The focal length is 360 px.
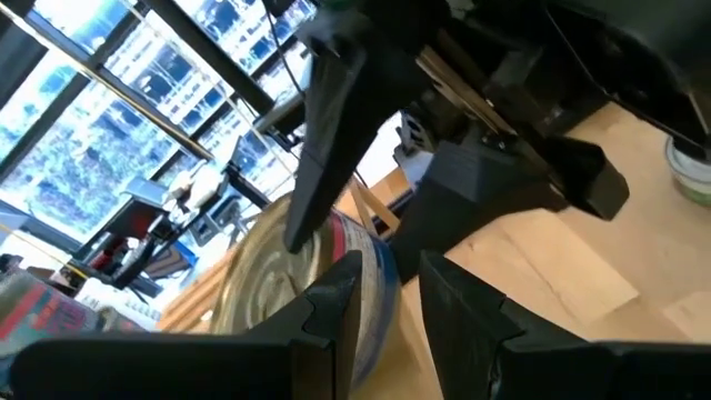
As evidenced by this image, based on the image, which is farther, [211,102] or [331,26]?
[211,102]

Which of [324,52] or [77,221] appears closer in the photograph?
[324,52]

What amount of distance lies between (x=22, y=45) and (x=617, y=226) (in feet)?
11.385

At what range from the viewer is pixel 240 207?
2.815m

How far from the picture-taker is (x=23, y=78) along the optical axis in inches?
99.28

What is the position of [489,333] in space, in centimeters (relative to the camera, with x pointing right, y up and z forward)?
(2.3, -2.3, 6.2)

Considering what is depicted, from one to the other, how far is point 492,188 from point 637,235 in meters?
0.221

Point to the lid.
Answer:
(261, 291)

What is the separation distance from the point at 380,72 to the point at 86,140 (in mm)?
3484

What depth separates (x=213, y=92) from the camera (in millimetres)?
2850

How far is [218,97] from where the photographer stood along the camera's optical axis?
287.0 centimetres

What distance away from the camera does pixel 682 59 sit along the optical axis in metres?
0.079

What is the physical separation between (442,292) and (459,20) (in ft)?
0.284

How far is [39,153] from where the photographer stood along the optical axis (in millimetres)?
2769

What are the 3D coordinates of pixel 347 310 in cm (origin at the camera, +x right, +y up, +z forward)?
(-0.2, -2.1, 7.0)

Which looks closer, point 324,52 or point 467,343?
point 467,343

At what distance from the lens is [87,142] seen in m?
2.814

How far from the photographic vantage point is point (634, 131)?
13.18 inches
